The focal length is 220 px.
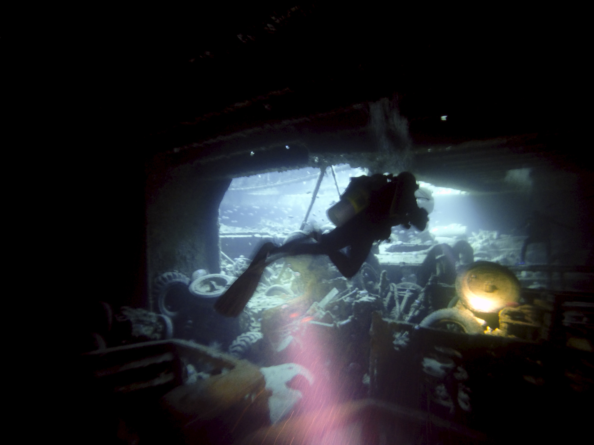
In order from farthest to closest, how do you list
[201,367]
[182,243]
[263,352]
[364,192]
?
[182,243], [263,352], [201,367], [364,192]

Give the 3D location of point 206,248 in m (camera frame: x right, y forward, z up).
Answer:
(-2.69, 6.49, -0.78)

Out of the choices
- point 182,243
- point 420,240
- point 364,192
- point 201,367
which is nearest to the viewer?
point 364,192

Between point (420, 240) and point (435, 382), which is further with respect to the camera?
point (420, 240)

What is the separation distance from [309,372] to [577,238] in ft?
35.0

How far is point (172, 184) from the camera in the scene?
5398 millimetres

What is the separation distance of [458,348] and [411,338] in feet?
1.54

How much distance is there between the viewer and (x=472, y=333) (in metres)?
2.96

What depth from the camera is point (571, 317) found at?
2.94 m

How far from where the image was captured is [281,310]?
17.4 feet

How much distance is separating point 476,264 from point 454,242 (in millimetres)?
10340

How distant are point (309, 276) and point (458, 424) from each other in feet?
14.6

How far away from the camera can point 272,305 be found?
6172mm

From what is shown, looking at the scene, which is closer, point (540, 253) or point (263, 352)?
point (263, 352)

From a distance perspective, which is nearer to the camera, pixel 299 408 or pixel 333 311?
pixel 299 408

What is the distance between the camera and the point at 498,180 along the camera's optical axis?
7.95m

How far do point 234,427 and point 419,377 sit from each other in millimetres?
2208

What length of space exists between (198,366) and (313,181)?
99.0 feet

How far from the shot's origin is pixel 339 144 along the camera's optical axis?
156 inches

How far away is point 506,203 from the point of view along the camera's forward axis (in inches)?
435

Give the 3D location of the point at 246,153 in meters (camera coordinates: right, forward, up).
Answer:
(-1.15, 5.00, 1.57)

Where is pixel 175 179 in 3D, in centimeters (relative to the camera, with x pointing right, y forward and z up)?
(-302, 543, 106)

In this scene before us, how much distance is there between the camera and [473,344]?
238 cm
